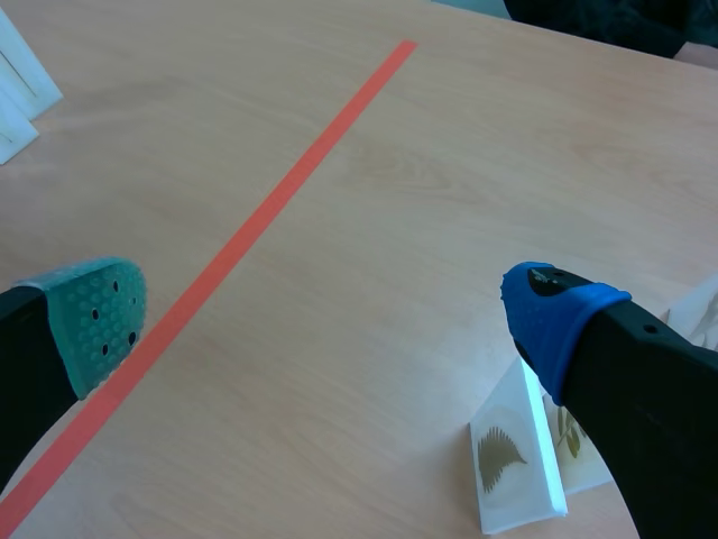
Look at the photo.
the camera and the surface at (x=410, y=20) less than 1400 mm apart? Yes.
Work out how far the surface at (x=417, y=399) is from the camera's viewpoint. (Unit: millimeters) 302 mm.
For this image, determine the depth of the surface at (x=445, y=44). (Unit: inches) 20.8 in.
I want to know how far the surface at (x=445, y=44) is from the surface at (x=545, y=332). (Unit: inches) 20.5 in.
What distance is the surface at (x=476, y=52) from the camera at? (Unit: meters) 0.517 m.
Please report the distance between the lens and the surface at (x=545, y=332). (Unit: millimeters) 94 mm.
